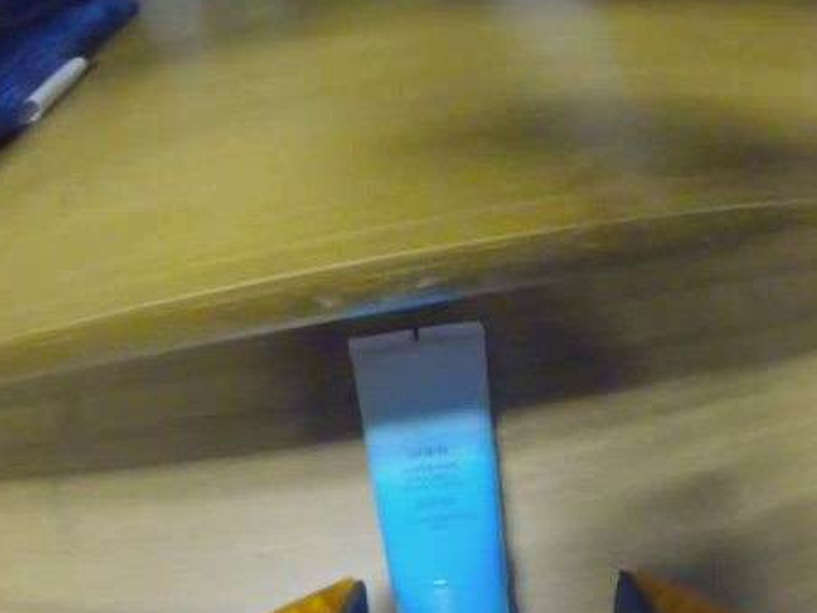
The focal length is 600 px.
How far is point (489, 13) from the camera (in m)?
0.135
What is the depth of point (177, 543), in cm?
17.3
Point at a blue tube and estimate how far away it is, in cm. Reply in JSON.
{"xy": [456, 612], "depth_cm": 14.6}
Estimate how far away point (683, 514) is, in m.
0.176
